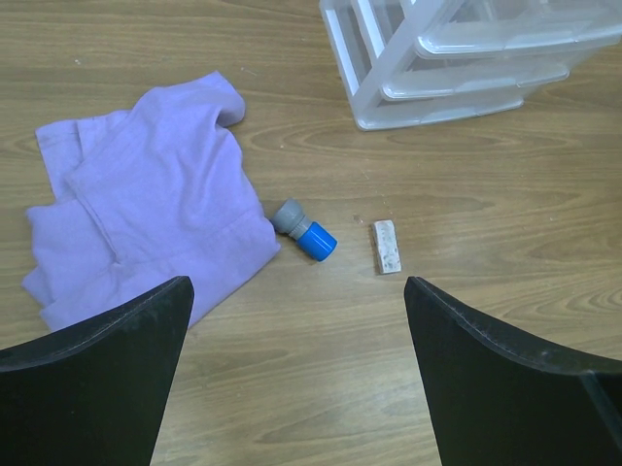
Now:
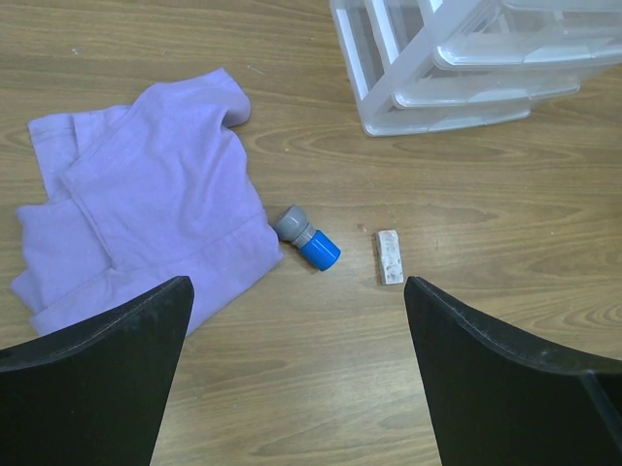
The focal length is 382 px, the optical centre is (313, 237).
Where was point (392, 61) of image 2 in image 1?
[378, 55]
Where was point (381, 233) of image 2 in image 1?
[377, 223]
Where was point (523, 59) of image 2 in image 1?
[504, 45]
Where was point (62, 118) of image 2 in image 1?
[67, 125]
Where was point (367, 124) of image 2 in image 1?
[360, 119]
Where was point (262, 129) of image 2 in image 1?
[258, 128]
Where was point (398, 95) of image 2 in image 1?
[386, 88]
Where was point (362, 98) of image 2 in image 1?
[354, 94]
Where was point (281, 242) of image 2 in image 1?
[278, 234]
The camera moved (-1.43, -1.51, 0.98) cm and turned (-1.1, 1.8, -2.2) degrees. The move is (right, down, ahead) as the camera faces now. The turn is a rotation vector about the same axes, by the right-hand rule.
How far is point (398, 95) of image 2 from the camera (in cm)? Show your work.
Match in image 1: (386, 88)
Lens distortion: small
With the camera's turn undone = (386, 88) rotated by (1.1, -1.8, 2.2) degrees = (380, 83)
Disparity in x = 380 - 398 = -18 px
Pixels from centre = 380 - 313 = 67 px
Depth = (focal length * move right - pixels from centre * move ahead) / disparity = (382 * (-1.43) - 67 * 0.98) / (-18) = (-546.26 - 65.66) / (-18) = -611.92 / (-18) = 34.0 cm
